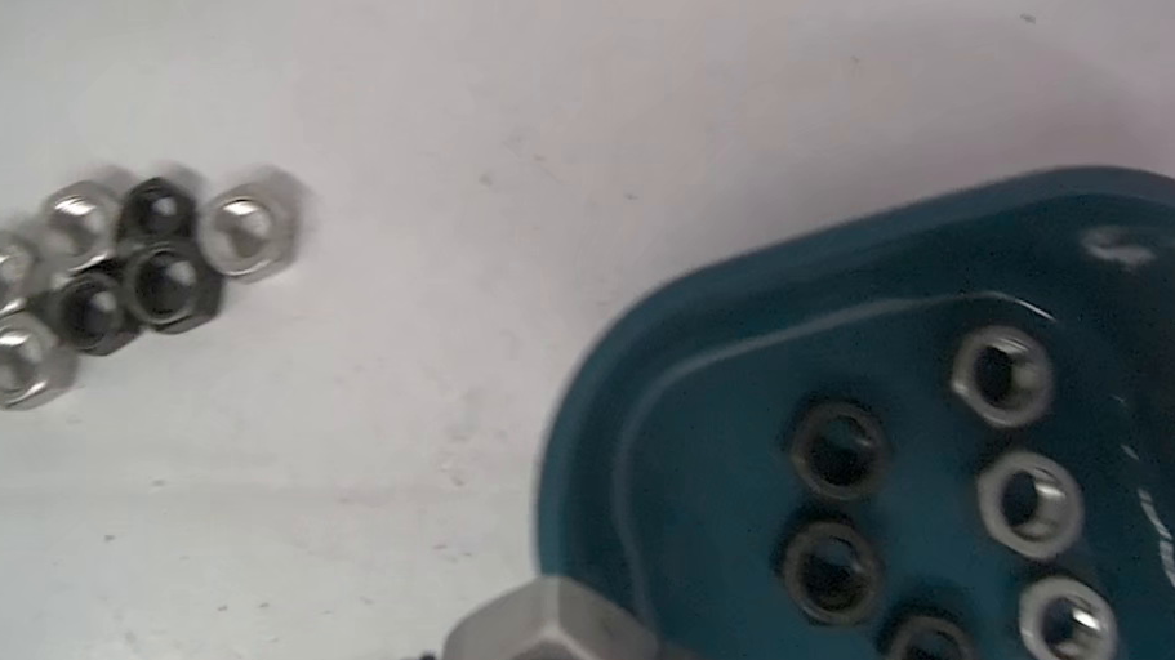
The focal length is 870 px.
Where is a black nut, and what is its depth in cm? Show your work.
Position in the image: (164, 282)
Edges: (149, 246), (194, 327)
Apparent size = √((194 - 149)² + (327 - 246)²) = 93 px
Actual size ≈ 2.7 cm
Depth = focal length · actual size / apparent size = 870 · 2.7 / 93 = 25.3 cm
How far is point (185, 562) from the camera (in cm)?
23.8
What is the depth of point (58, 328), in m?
0.245
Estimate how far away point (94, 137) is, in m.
0.262
